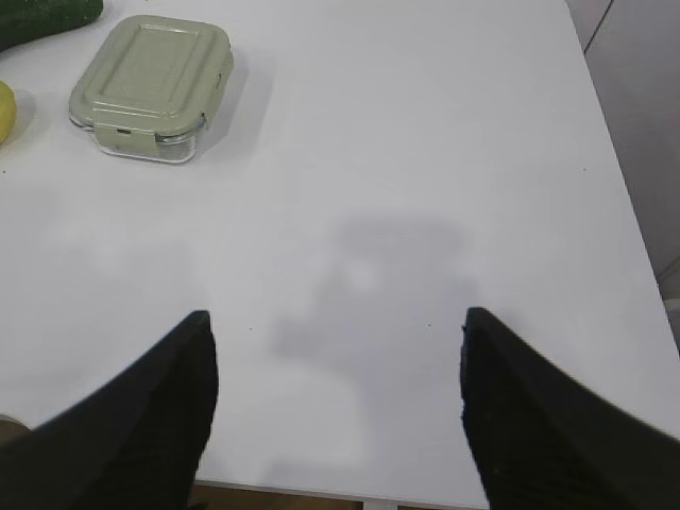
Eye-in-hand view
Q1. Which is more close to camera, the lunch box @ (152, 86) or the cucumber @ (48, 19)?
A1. The lunch box

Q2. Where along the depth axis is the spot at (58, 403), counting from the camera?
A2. Approx. 0.323 metres

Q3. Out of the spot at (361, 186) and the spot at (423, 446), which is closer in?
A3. The spot at (423, 446)

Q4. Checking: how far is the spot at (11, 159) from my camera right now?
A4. Approx. 0.425 metres

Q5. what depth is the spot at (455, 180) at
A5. Approx. 0.458 metres

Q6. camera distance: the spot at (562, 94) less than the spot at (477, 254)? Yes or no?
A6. No

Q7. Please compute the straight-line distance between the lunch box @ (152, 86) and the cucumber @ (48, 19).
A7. Approx. 0.194 metres

